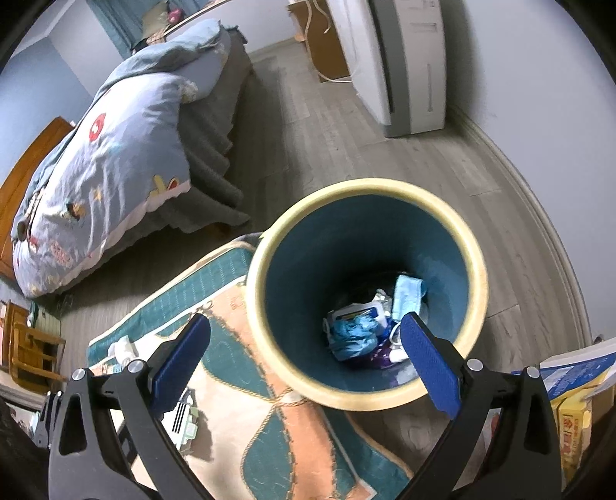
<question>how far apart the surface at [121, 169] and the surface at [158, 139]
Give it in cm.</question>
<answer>10.3 centimeters.</answer>
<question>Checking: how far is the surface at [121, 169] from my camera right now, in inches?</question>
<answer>13.0 inches.</answer>
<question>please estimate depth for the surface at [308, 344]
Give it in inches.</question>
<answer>12.5 inches.</answer>
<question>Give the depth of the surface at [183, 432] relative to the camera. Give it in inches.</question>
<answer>8.7 inches.</answer>
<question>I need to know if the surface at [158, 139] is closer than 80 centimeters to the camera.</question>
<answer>Yes.</answer>
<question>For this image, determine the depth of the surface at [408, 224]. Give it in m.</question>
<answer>0.295 meters.</answer>
